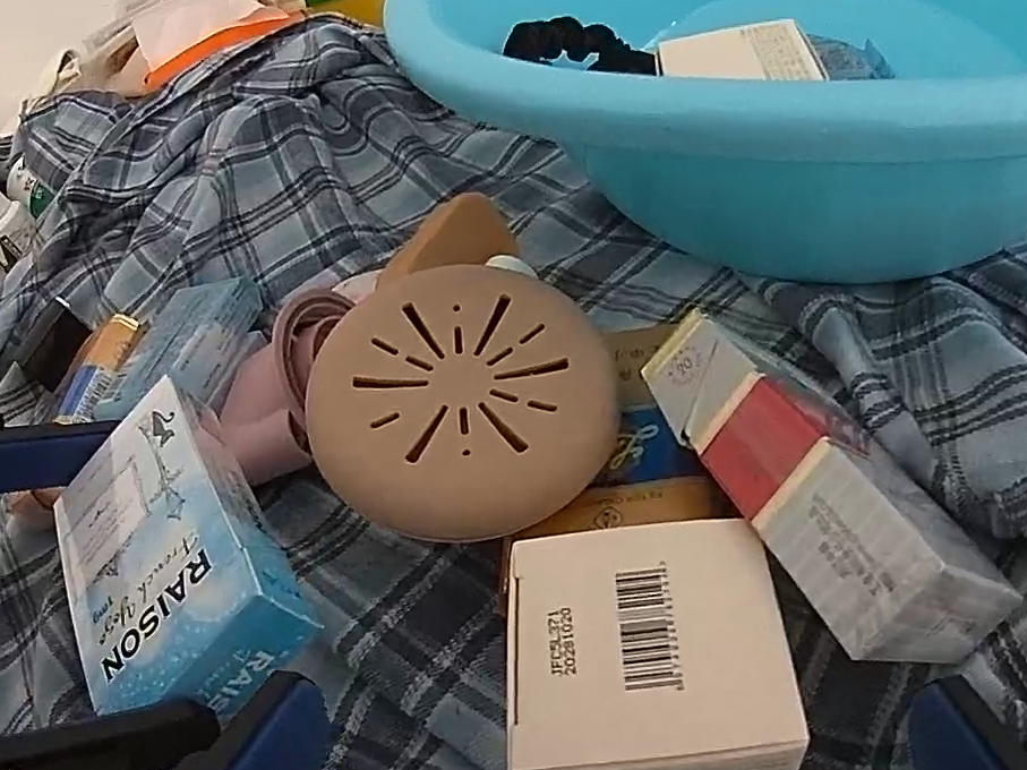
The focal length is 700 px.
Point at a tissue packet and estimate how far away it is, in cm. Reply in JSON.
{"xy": [185, 599], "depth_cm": 12.2}
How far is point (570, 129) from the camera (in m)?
0.134
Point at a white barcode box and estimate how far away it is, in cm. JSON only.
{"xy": [650, 666], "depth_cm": 11.8}
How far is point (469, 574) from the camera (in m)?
0.190
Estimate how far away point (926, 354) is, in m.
0.192
